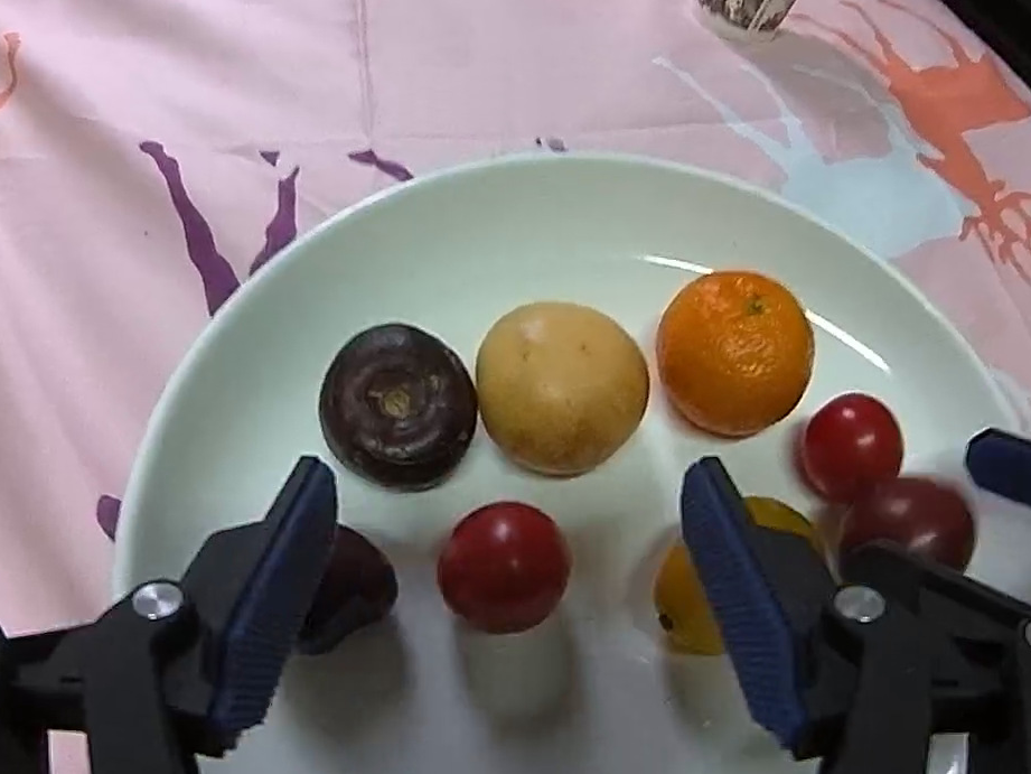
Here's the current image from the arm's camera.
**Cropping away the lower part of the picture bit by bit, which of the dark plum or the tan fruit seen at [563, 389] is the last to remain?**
the tan fruit

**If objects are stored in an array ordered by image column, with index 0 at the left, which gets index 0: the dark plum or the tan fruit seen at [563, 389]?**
the dark plum

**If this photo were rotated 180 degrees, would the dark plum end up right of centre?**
yes

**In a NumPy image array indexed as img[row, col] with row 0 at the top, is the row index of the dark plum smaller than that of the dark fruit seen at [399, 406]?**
no

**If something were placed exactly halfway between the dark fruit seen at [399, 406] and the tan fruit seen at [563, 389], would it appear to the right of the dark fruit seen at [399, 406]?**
yes

